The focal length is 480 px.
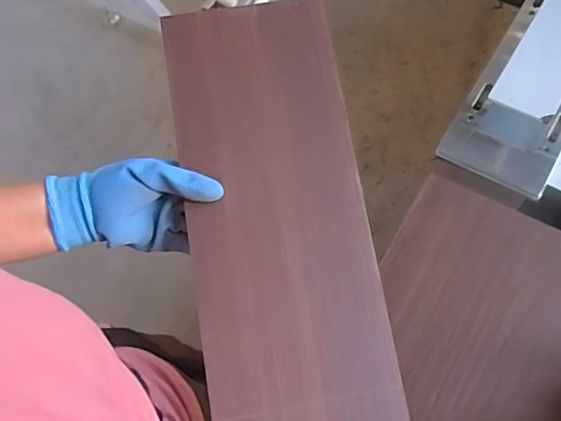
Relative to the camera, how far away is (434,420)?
0.453m

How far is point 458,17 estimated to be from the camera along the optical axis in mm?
1840

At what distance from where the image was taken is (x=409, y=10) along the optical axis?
1914mm

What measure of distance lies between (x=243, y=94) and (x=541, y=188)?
1.160ft

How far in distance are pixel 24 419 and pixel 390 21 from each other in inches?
76.66

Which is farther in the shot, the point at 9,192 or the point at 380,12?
the point at 380,12

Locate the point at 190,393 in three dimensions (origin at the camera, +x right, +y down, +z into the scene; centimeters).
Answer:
(-9.1, 19.0, 50.1)

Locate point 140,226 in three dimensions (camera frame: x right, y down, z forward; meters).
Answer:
(-0.128, 0.016, 0.470)

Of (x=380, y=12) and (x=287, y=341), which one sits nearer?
(x=287, y=341)

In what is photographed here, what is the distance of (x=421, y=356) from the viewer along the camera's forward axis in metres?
0.477

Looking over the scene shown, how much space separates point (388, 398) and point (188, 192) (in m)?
0.252

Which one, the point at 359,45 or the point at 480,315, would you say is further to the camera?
the point at 359,45

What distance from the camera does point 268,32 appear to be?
0.508 m

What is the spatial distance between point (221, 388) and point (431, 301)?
0.238 metres

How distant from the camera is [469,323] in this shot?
1.595 ft

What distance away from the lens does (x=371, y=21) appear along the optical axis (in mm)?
1926

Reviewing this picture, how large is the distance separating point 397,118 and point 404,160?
20.6cm

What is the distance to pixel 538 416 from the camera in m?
0.434

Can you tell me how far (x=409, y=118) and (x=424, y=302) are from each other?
1326 mm

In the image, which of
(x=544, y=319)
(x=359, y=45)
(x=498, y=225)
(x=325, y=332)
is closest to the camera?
(x=325, y=332)

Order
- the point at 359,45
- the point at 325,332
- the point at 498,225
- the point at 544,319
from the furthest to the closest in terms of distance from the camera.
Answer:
1. the point at 359,45
2. the point at 498,225
3. the point at 544,319
4. the point at 325,332

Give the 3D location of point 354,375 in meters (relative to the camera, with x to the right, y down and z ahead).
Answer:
(0.066, 0.145, 0.407)

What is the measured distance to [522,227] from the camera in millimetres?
521
